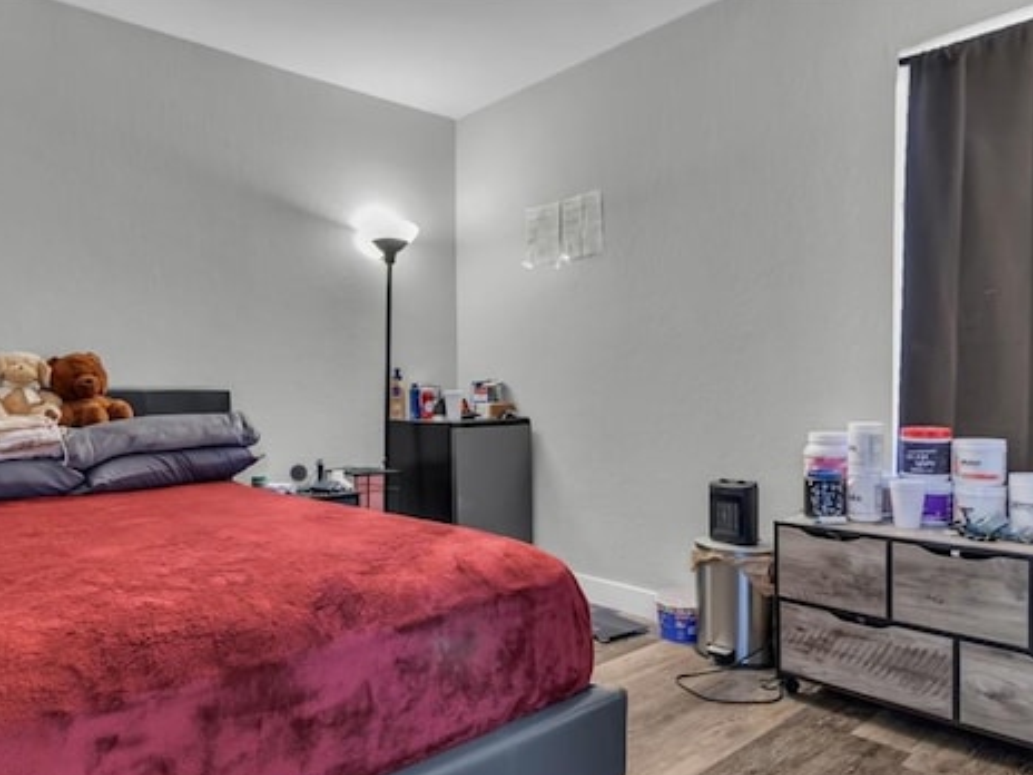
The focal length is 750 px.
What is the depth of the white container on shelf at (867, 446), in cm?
230.9
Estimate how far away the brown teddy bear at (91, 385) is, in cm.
278.9
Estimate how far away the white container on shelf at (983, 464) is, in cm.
211.0
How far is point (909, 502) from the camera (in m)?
2.20
